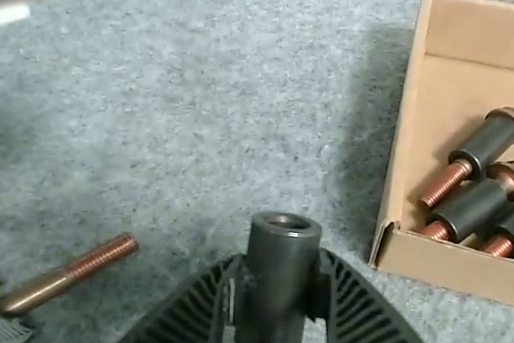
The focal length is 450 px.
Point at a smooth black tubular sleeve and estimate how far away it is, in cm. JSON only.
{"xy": [280, 259], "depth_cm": 11.7}
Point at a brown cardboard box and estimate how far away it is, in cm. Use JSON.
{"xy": [484, 55], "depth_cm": 26.5}
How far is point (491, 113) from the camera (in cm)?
22.9
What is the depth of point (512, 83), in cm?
26.2
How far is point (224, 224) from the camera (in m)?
0.202
